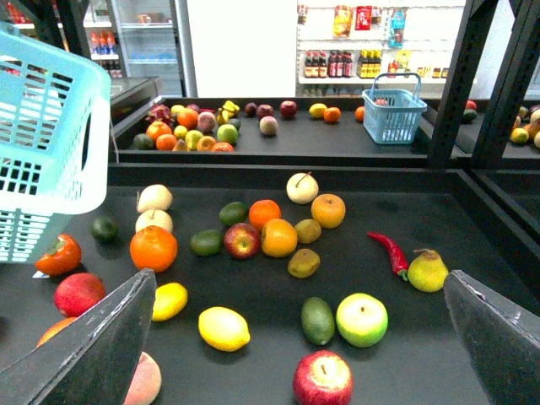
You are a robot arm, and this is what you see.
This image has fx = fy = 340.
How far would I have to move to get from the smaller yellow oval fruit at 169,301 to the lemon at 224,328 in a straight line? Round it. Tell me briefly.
Best guess: 13 cm.
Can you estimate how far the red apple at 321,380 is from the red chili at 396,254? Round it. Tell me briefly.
It's about 37 cm.
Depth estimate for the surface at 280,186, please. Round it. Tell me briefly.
Around 103 cm.
